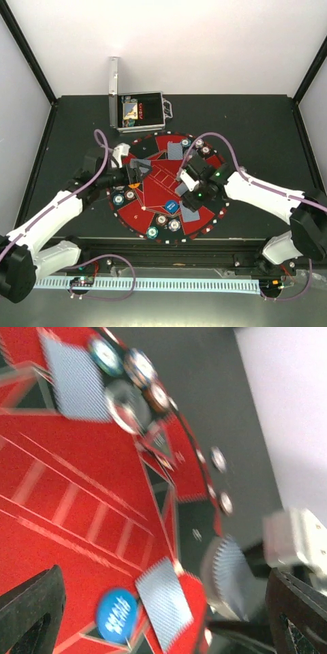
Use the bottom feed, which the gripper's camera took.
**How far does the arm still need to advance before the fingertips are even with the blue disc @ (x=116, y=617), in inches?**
4.2 in

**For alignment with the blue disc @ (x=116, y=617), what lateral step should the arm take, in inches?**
1.9 in left

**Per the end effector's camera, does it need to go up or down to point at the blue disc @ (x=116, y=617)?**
down

